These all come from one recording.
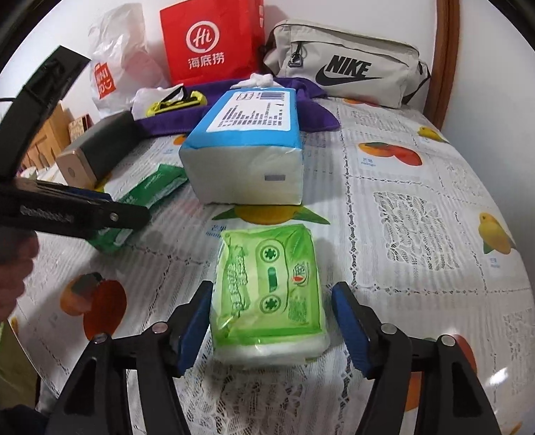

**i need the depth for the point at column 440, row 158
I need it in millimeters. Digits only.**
236

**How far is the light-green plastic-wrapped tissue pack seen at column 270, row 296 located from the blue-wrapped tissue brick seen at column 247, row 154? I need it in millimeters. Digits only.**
93

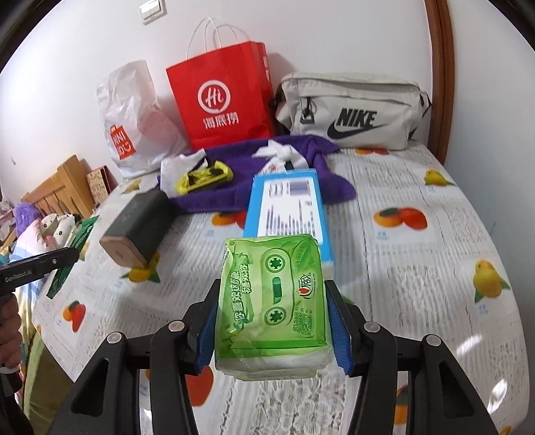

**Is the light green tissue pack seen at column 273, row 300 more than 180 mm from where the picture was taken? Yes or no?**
no

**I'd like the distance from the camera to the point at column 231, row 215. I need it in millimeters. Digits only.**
344

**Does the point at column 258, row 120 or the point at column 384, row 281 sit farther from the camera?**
point at column 258, row 120

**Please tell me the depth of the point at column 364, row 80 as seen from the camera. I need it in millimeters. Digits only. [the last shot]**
386

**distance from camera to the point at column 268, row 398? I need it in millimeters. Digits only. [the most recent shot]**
142

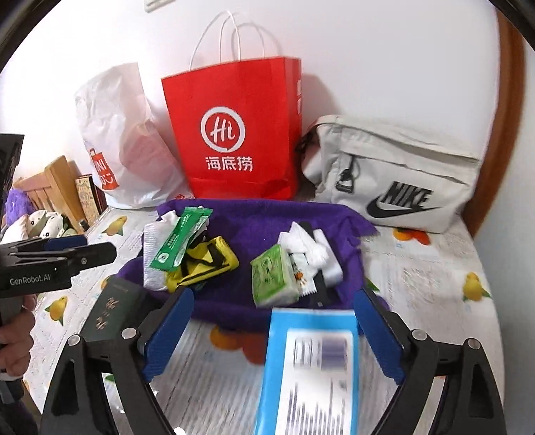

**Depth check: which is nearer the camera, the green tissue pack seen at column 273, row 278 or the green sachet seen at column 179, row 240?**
green tissue pack

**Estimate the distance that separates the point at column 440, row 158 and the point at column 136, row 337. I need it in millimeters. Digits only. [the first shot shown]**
375

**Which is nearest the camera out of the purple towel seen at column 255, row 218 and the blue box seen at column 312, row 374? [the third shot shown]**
blue box

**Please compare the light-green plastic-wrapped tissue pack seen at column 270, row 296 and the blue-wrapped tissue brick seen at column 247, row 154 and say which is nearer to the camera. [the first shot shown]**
light-green plastic-wrapped tissue pack

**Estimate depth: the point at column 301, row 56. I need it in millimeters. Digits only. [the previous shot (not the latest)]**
463

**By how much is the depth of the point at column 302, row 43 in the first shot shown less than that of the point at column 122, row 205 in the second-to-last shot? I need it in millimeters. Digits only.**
116

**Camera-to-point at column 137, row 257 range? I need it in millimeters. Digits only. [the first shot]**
146

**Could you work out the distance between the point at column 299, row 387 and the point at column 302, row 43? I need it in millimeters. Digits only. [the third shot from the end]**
530

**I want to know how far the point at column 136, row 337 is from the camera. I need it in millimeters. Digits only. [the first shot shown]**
66

